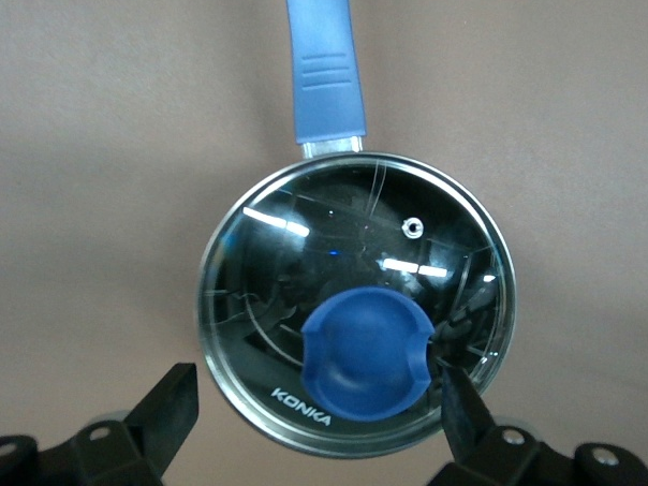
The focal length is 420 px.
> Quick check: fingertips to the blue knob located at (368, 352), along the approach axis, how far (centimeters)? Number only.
1.5
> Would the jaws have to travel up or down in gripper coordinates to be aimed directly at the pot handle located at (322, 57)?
up
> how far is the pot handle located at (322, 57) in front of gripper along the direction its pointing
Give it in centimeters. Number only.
4.8
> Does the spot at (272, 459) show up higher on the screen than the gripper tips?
no
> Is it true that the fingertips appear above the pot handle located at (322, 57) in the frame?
no
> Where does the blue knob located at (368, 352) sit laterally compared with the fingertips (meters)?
right by 0.020
